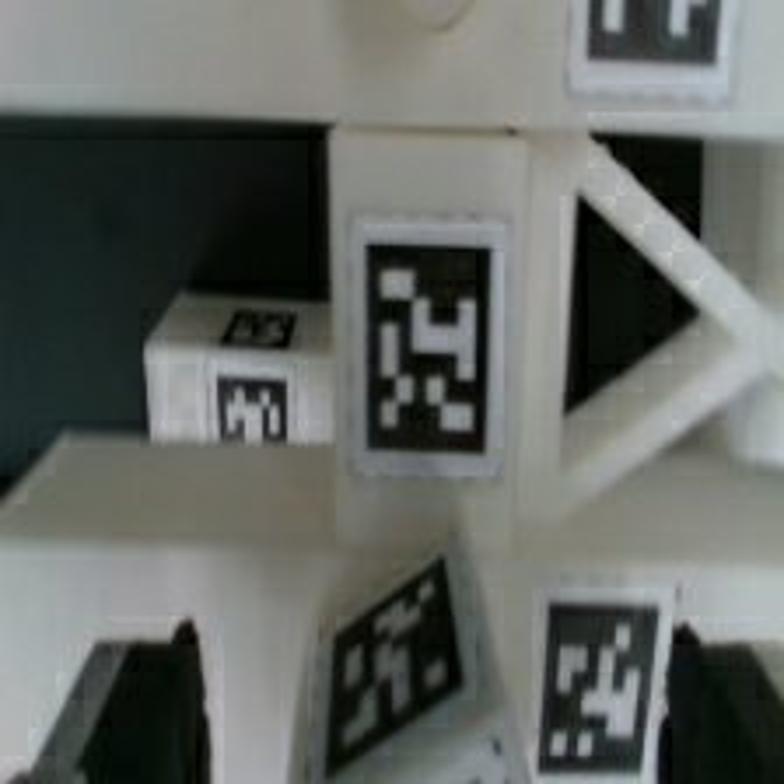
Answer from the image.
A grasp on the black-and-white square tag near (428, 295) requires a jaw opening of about 0.024 m.
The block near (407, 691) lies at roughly 0.076 m from the camera.
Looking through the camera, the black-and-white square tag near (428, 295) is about 0.089 m away.
